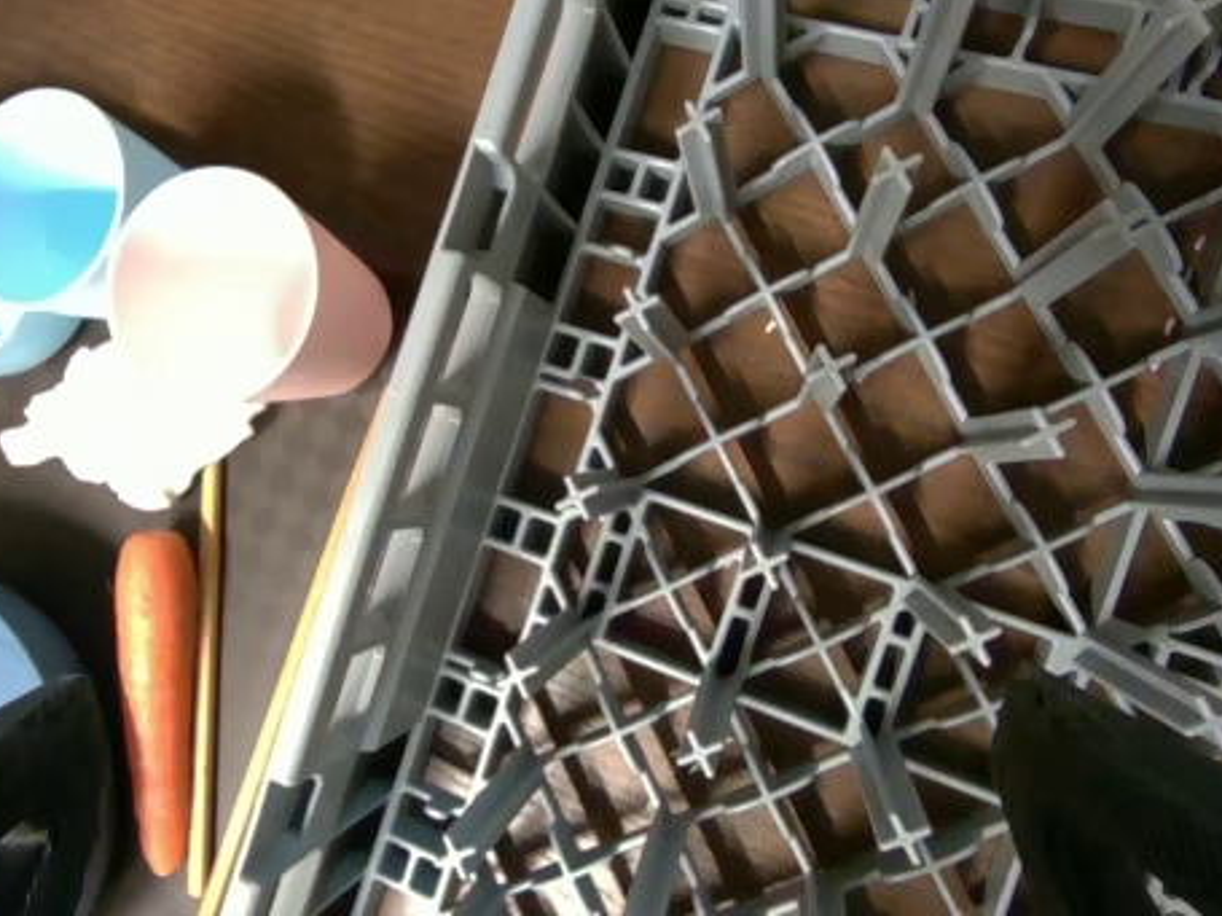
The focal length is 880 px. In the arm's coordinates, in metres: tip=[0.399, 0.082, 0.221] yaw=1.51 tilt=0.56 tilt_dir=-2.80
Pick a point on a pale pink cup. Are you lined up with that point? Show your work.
Pale pink cup: pixel (248, 307)
Where the gripper would land: (704, 577)
Gap right in the image ≈ -0.161 m
Gap up in the image ≈ 0.095 m
Image right, in the arm's axes = (cos(yaw), sin(yaw)) = (cos(1.51), sin(1.51)) = (0.061, 0.998)
Image up, in the arm's axes = (-sin(yaw), cos(yaw)) = (-0.998, 0.061)
Move = gap right × image right + gap up × image up = -0.161 × (0.061, 0.998) + 0.095 × (-0.998, 0.061) = (-0.105, -0.155) m
Target = tip + move = (0.399, 0.082) + (-0.105, -0.155) = (0.294, -0.073) m
Length of the move = √((-0.105)² + (-0.155)²) = 0.187 m
Lined up (within 0.02 m)? 0.187 ≥ 0.02, so no
